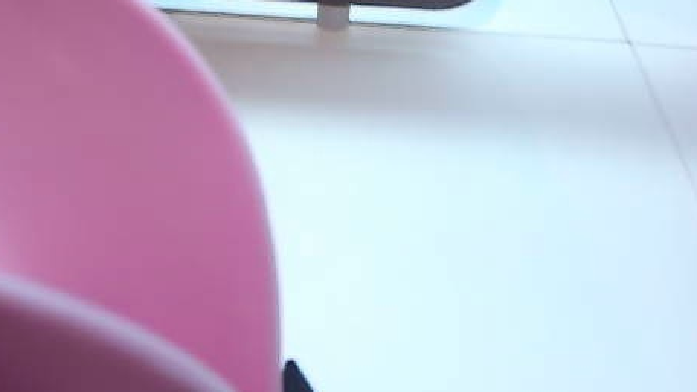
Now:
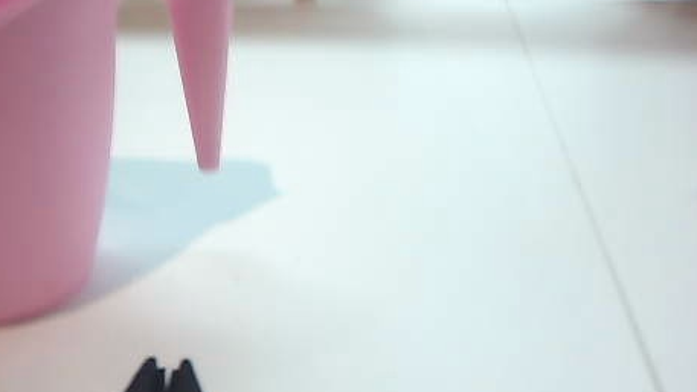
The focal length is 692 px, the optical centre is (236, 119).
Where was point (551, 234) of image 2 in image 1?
out of view
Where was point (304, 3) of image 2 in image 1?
[332, 36]
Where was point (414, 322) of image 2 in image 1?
out of view
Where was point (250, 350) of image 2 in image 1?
out of view
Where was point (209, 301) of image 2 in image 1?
out of view
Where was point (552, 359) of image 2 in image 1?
out of view
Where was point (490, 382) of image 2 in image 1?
out of view
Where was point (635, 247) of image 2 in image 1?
out of view
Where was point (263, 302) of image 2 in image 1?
out of view
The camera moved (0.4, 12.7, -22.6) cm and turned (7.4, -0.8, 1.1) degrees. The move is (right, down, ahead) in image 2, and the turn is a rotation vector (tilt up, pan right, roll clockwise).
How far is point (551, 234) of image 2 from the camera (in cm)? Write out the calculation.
Same point in image 1: out of view, so can't triangulate
Estimated depth ≈ 41.9 cm
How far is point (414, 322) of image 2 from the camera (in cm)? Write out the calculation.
Same point in image 1: out of view, so can't triangulate
Estimated depth ≈ 36.7 cm
